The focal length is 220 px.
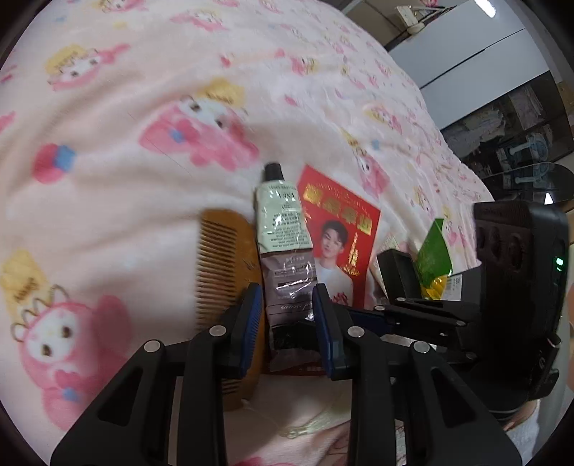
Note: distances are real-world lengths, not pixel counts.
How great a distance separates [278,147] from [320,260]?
9.1 cm

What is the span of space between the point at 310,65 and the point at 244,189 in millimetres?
269

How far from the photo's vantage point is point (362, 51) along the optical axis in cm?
51.8

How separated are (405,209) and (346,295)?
0.189 metres

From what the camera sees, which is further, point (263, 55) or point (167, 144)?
point (263, 55)

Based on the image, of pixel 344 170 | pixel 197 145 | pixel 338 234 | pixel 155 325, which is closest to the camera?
pixel 155 325

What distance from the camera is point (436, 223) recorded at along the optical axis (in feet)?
0.806

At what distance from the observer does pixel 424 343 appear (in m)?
0.065

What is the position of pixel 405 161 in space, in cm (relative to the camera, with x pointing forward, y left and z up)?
(35.1, -22.2, 13.4)

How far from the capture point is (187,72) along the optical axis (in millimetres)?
125

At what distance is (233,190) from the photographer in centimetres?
13.2

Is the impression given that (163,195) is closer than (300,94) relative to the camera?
Yes

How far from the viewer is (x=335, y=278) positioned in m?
0.166

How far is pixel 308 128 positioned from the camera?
6.97 inches

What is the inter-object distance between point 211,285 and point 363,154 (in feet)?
0.769

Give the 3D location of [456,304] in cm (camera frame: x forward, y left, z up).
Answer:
(12.2, -12.8, -5.3)

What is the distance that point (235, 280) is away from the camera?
12.0 cm
